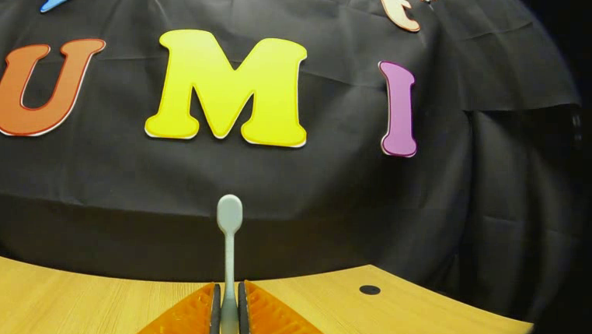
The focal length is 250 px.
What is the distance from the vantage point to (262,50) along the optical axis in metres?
0.520

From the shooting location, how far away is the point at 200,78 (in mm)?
464

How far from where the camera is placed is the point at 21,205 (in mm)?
257

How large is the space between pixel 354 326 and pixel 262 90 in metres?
0.550

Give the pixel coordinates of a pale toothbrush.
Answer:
[230, 240]

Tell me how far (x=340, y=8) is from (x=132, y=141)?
2.475 feet

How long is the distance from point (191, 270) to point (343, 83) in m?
0.610

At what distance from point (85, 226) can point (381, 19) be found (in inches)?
42.05

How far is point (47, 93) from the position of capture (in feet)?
1.011

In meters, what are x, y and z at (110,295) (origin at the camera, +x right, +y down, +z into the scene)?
(-0.316, 0.264, 0.295)

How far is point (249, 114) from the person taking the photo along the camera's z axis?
19.64 inches

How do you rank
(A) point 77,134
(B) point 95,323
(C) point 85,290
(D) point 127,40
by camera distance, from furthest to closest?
(D) point 127,40
(A) point 77,134
(C) point 85,290
(B) point 95,323

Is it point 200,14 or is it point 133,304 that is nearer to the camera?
point 133,304

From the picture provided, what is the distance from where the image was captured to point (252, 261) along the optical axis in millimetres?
492

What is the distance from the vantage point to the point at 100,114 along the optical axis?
0.374 meters

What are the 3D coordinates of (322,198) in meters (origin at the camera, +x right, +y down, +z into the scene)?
(0.060, 0.077, 0.549)

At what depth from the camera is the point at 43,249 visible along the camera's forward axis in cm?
28.2

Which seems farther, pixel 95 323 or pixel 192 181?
pixel 192 181
